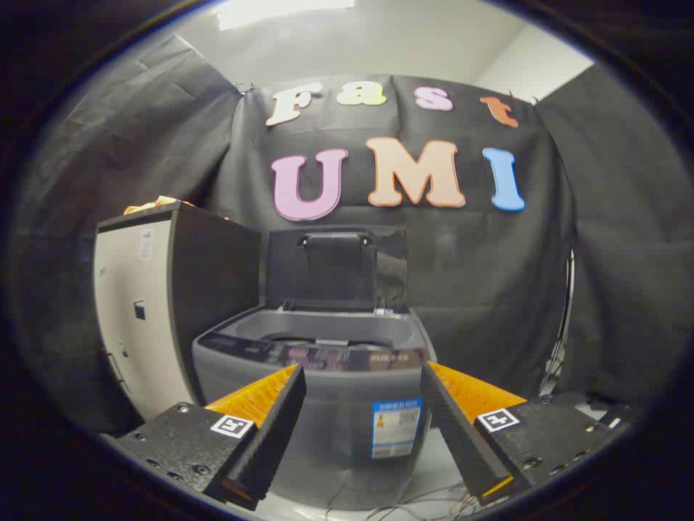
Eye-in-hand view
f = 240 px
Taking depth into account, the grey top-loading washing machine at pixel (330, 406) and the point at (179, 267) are 333 mm apart.
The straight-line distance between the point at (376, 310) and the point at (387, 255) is 151 mm.
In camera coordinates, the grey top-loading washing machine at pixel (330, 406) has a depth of 234 mm.
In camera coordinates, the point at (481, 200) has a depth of 713 mm.
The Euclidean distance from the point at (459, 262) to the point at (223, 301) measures 697 mm.
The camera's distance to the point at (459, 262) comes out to 715 mm.
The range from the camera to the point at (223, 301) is 466 mm.
